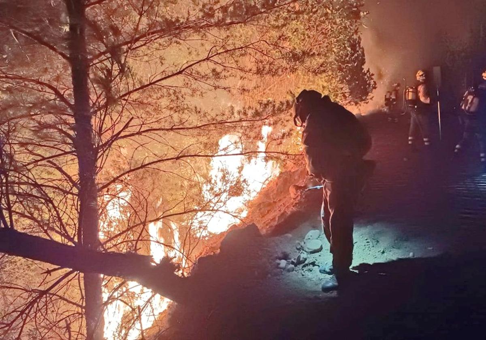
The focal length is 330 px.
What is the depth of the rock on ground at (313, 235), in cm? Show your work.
Edge pixels: (305, 235), (321, 234)
Actual span ≈ 30.4 cm
Apparent span = √((321 - 305)² + (235 - 234)²) = 16 px
Distance = focal length × actual span / apparent span = 330 × 30.4 / 16 = 627.0 cm
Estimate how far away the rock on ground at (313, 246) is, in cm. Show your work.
Edge pixels: (303, 246), (322, 246)
Actual span ≈ 34.5 cm
Apparent span = 322 - 303 = 19 px
Distance = focal length × actual span / apparent span = 330 × 34.5 / 19 = 599.2 cm
